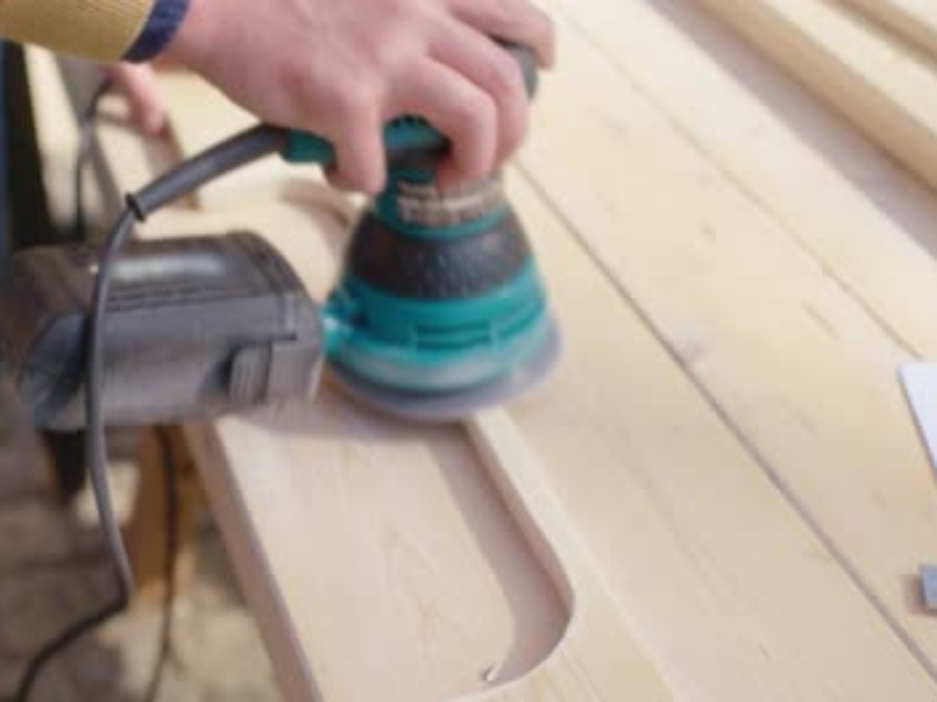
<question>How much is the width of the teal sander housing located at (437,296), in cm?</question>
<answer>11.4 cm.</answer>
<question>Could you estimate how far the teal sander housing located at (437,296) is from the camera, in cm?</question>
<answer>98.2 cm.</answer>
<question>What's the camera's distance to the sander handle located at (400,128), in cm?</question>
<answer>92.9 cm.</answer>
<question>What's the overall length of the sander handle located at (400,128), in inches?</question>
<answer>5.0 in.</answer>
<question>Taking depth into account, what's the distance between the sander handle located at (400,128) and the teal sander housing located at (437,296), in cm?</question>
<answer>9.9 cm.</answer>
